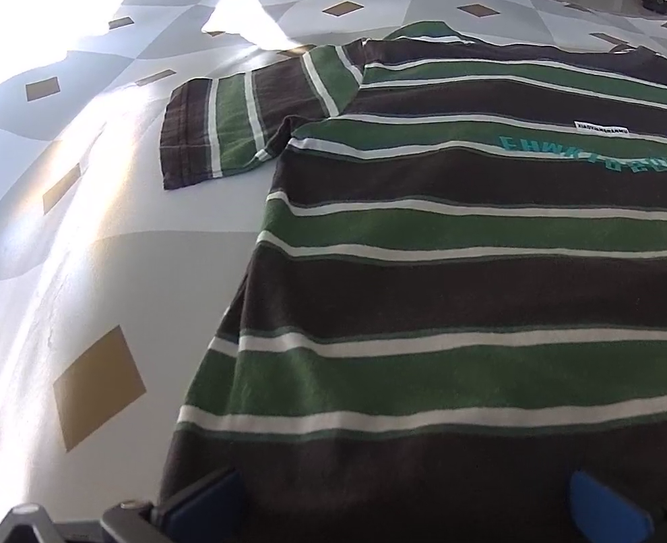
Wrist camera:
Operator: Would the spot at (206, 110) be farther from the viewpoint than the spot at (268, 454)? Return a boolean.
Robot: True
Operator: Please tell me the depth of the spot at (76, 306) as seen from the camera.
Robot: 23.9 cm.
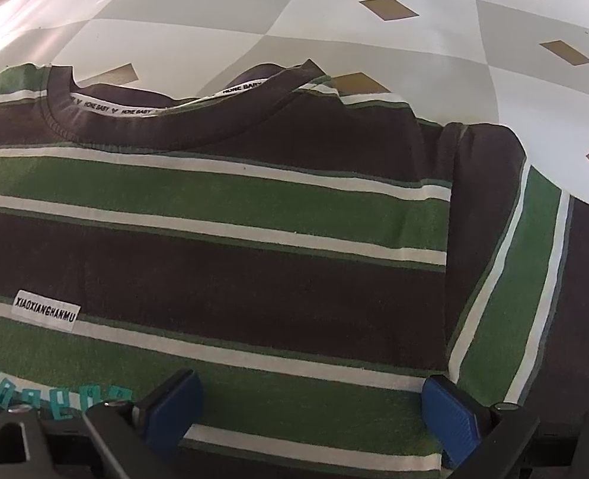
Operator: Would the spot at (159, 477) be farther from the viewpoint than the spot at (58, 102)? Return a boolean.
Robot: False
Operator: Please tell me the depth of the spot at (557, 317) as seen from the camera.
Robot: 16.6 cm.
